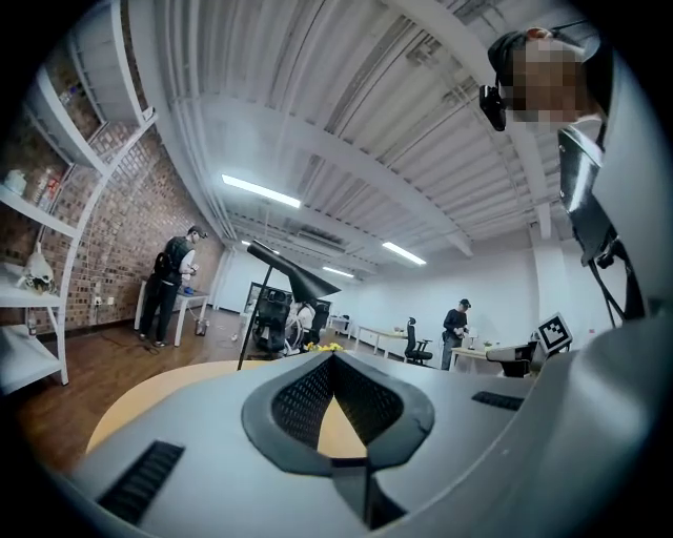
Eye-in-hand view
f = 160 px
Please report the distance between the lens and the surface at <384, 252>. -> It's 4.006 metres away.
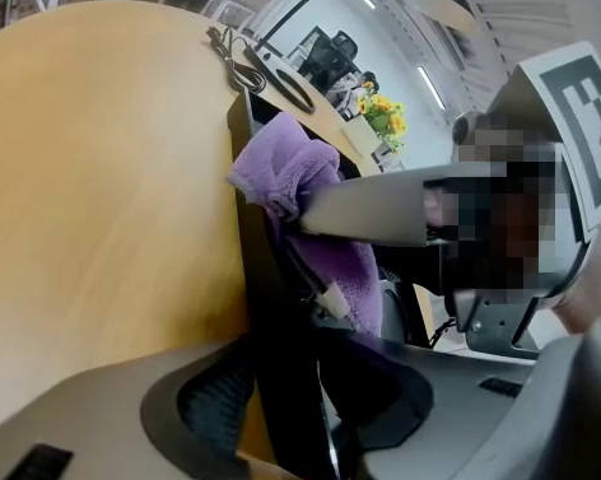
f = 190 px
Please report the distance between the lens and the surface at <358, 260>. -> It's 0.111 metres away.
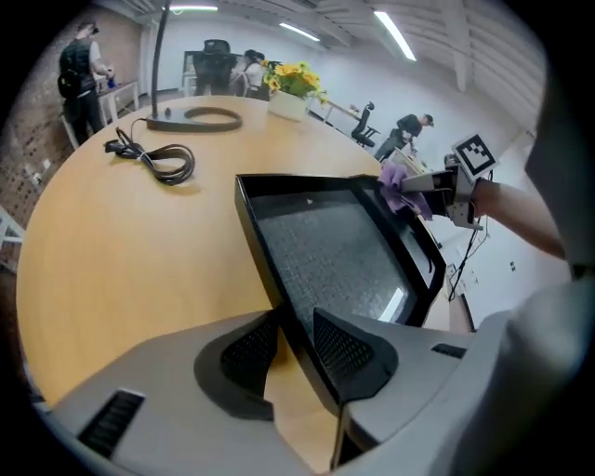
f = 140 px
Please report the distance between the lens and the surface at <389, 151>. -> It's 2.225 metres away.
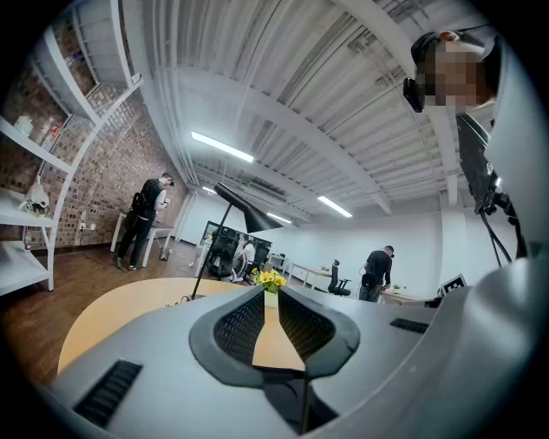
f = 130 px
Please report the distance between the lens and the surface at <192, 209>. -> It's 4.848 metres away.
